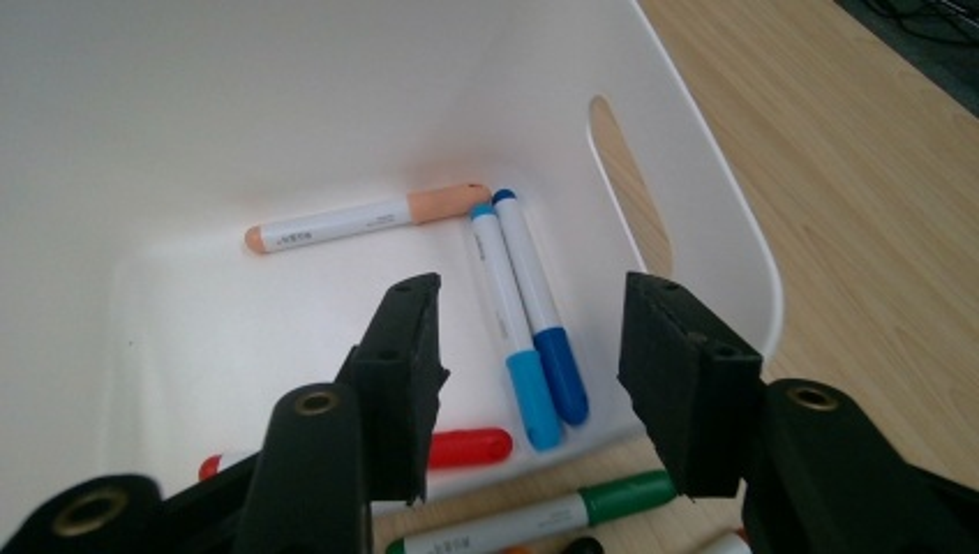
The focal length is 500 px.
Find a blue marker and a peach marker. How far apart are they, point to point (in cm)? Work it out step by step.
Blue marker: pixel (552, 342), depth ≈ 24.6 cm
Peach marker: pixel (426, 206), depth ≈ 27.8 cm
Offset across the image ≈ 9.7 cm
Depth offset = 27.8 − 24.6 = 3.2 cm
Straight-line distance = √(offset across the image² + depth offset²) = √(9.7² + 3.2²) = 10.2 cm
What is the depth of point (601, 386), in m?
0.239
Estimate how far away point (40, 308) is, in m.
0.217
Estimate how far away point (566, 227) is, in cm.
25.4
